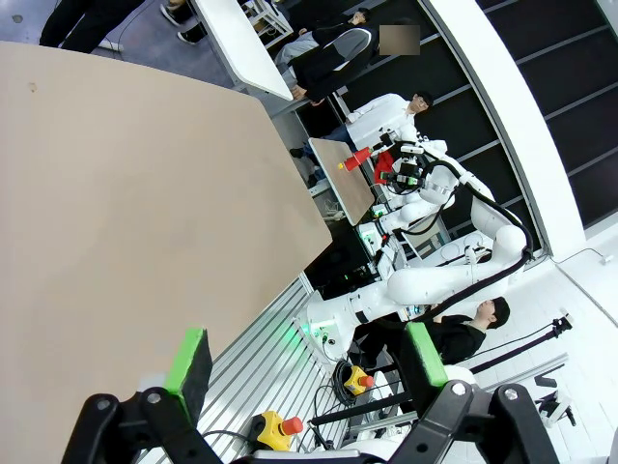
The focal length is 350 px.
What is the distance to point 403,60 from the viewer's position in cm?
341.1

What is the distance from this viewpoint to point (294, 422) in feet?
2.163

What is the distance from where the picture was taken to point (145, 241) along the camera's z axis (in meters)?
0.486

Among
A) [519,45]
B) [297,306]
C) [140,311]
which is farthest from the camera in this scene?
[519,45]

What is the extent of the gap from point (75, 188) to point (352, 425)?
3.356 feet

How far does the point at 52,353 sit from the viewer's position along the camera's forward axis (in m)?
0.287

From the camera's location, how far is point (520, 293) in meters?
3.531

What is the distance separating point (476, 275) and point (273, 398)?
627 mm

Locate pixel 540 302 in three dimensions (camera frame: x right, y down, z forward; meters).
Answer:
(2.529, 0.703, 3.194)

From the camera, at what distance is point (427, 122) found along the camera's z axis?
3.609 meters

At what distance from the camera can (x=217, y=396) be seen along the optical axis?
2.101 feet

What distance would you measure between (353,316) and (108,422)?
102.1 cm

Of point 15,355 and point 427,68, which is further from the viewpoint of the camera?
point 427,68

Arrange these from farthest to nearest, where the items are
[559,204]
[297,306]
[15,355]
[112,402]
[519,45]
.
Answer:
[559,204]
[519,45]
[297,306]
[15,355]
[112,402]

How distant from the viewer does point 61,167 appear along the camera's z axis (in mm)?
386

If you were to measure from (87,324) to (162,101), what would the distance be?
508 mm

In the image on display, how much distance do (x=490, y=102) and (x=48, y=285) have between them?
401.5cm

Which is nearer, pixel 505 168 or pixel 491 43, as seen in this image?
pixel 491 43

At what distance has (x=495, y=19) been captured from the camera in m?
2.894

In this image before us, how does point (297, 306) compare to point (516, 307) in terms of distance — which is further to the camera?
point (516, 307)

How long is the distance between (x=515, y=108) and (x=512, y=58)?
1.870 ft

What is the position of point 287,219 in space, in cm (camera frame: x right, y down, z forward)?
(-5.8, -4.9, 97.0)

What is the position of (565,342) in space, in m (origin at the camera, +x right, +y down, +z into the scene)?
(2.380, 0.972, 2.520)
